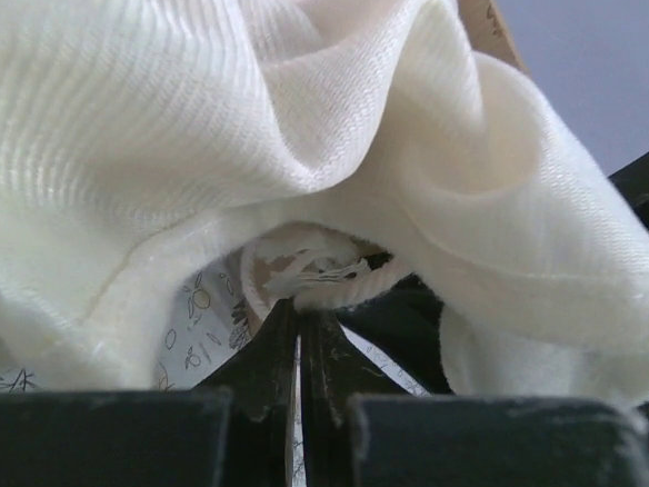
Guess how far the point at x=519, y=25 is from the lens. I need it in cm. approximately 54.3 cm
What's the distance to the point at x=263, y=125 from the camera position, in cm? approximately 6.3 cm
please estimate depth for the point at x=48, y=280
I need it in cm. approximately 6.2 cm
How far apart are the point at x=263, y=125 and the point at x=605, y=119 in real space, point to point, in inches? approximately 23.4 in
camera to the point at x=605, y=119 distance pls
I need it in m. approximately 0.545 m
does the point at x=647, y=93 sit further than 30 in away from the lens nope
